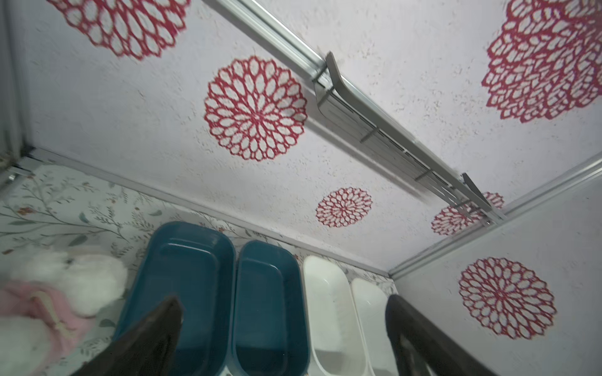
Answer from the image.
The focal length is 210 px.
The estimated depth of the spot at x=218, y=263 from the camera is 19.1 inches.
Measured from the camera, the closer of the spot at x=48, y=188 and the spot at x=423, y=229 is the spot at x=48, y=188.
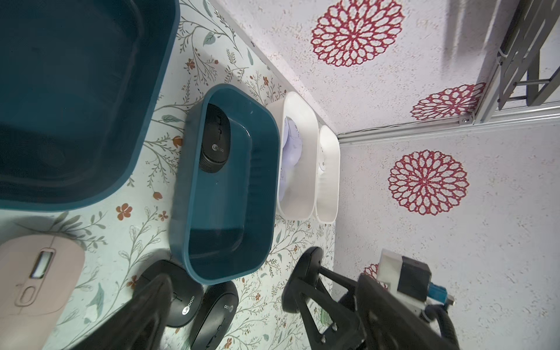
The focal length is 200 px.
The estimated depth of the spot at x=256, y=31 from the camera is 16.5 inches.
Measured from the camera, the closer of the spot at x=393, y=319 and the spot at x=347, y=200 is the spot at x=393, y=319.
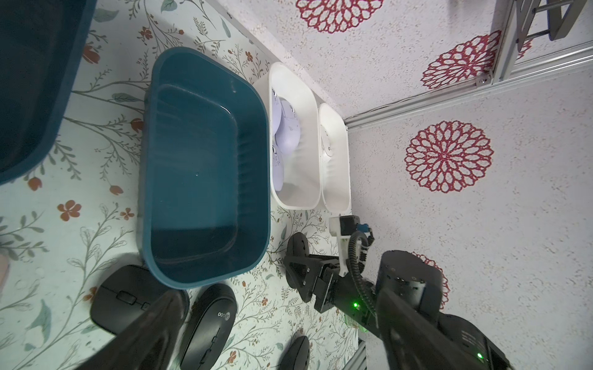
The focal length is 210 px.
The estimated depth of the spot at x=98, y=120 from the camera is 8.5 inches.
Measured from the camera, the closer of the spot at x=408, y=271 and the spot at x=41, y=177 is the spot at x=41, y=177.
